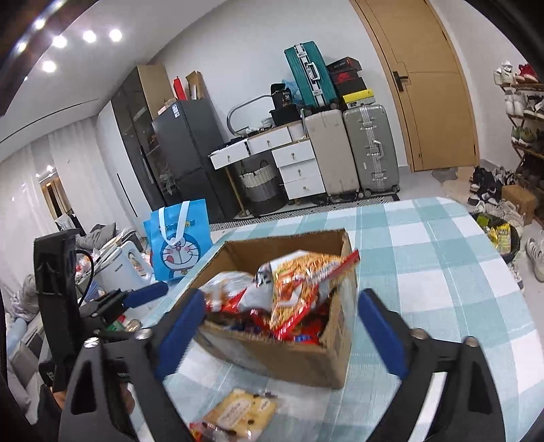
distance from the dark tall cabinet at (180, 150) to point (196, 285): 2.7 metres
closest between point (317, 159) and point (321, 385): Point (321, 385)
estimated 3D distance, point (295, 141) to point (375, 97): 1.4 metres
